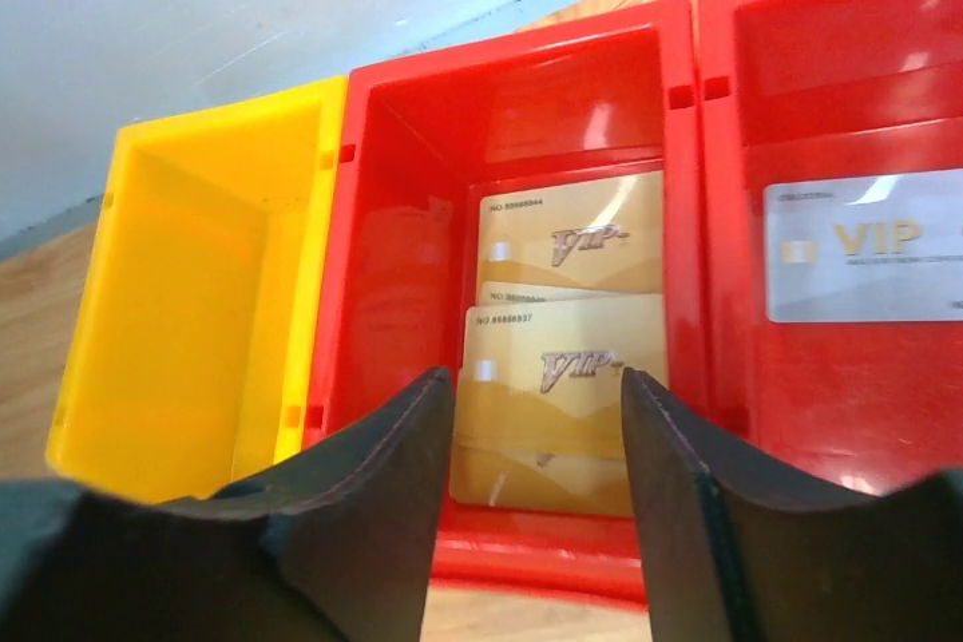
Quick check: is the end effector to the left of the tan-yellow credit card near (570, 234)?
Yes.
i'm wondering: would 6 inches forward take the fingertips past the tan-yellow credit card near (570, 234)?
Yes.
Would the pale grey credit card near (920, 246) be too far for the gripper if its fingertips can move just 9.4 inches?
No.
